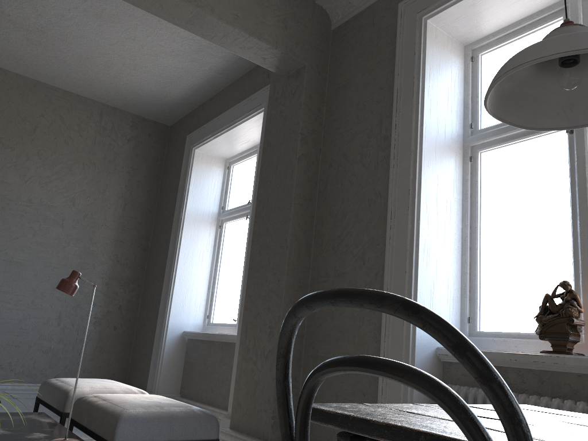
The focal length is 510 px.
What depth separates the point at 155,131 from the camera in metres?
6.04

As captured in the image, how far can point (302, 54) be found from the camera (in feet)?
11.7

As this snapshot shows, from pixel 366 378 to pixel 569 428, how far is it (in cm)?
179

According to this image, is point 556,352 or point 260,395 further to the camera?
point 260,395

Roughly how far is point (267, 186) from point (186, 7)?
1.26 metres

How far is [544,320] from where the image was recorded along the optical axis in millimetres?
2263

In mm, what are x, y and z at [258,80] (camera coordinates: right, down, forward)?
(-520, -1262, 4571)

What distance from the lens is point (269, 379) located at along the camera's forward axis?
3.10 m

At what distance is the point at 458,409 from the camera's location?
555mm

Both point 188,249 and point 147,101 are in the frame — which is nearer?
point 188,249

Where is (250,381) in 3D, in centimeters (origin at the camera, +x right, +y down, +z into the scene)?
(-42, 103, 325)

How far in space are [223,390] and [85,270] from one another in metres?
2.15

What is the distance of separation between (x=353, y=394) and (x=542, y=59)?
219 cm

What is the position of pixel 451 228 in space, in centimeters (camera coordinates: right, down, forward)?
(76, 5, 285)

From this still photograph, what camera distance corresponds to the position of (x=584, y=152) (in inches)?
96.8

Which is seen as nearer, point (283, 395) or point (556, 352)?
point (283, 395)

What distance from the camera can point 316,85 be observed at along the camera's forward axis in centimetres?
361

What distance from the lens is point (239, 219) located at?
17.0 feet

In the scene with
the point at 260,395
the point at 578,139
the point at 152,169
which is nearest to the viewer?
the point at 578,139

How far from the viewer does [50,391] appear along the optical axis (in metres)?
3.57

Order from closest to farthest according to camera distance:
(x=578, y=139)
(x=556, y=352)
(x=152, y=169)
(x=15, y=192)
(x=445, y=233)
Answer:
(x=556, y=352) < (x=578, y=139) < (x=445, y=233) < (x=15, y=192) < (x=152, y=169)

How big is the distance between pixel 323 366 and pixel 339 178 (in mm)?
2669

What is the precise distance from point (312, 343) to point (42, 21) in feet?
11.5
